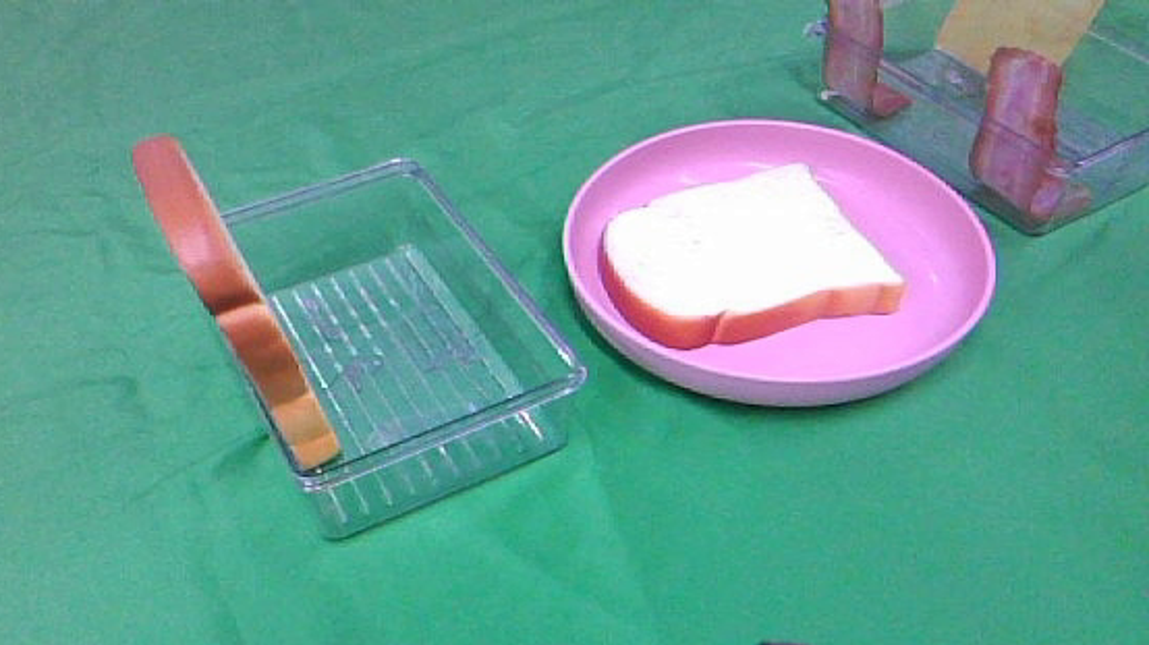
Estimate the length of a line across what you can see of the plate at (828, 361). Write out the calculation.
Actual size ~ 20.6 cm
Edges: (567, 262), (994, 262)
Apparent size = 994 - 567 = 427 px
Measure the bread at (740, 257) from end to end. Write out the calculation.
Actual size ~ 13.3 cm
Edges: (605, 285), (859, 234)
Apparent size = sqrt((859 - 605)**2 + (285 - 234)**2) = 259 px
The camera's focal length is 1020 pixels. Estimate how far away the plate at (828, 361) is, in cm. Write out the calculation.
Depth = focal length * actual size / apparent size = 1020 * 20.6 / 427 = 49.2 cm
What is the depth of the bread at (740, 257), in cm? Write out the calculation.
Depth = focal length * actual size / apparent size = 1020 * 13.3 / 259 = 52.4 cm
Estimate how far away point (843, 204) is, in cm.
56.6
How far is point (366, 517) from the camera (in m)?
0.445
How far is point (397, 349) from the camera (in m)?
0.520
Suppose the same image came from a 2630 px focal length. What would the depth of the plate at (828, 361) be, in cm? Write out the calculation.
Depth = focal length * actual size / apparent size = 2630 * 20.6 / 427 = 126.9 cm
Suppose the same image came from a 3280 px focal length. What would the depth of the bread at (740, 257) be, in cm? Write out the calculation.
Depth = focal length * actual size / apparent size = 3280 * 13.3 / 259 = 168.4 cm
